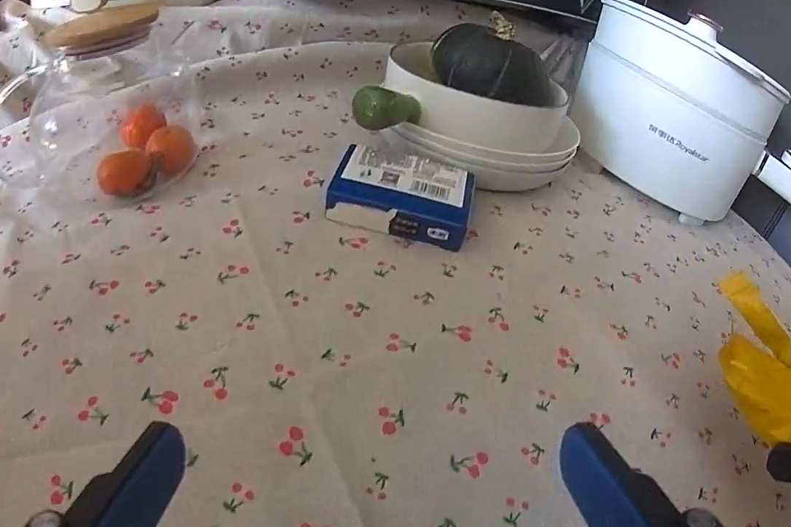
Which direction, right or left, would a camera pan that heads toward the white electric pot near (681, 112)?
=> right
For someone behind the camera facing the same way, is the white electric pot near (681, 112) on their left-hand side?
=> no
